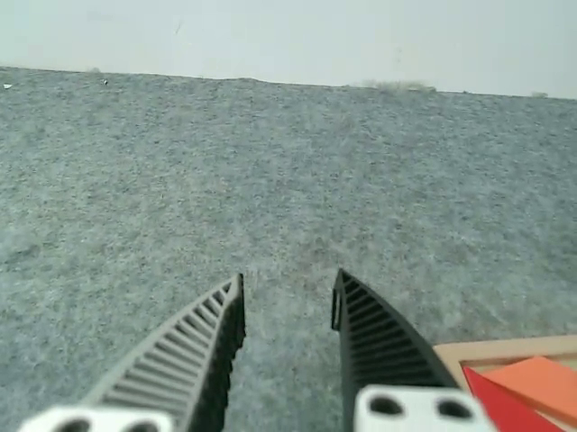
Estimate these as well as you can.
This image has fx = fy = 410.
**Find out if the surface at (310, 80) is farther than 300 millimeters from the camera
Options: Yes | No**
Yes

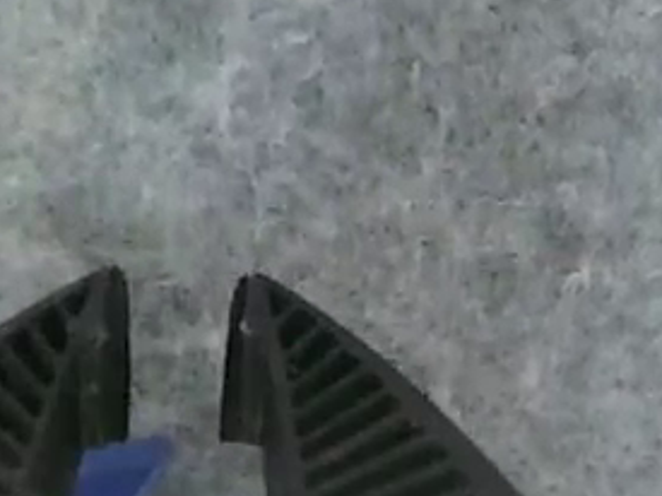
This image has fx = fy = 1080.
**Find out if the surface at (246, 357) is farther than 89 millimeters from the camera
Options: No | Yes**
Yes

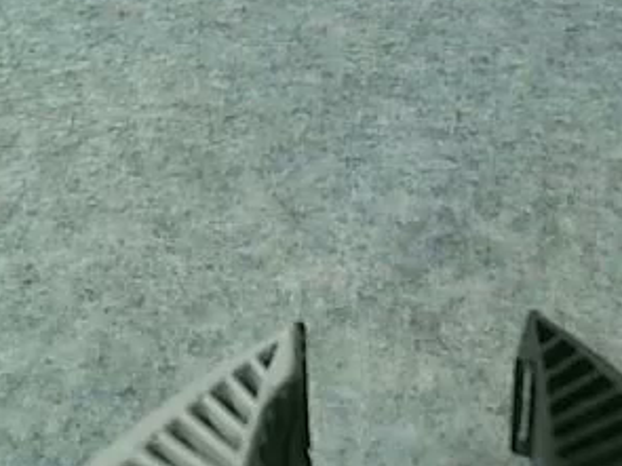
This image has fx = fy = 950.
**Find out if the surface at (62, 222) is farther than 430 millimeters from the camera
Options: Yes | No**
No

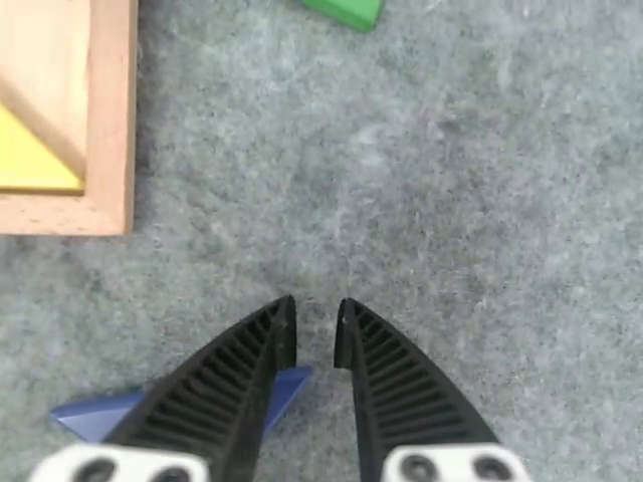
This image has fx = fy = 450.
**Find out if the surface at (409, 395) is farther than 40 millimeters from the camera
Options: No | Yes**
Yes

